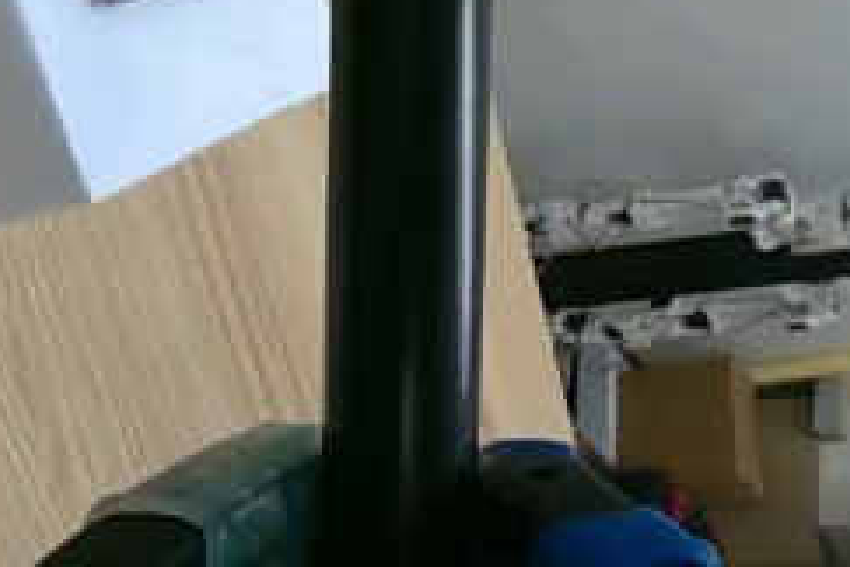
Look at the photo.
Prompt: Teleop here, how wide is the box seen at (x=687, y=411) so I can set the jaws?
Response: Around 0.24m.

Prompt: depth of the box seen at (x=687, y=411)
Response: Around 2.40m.

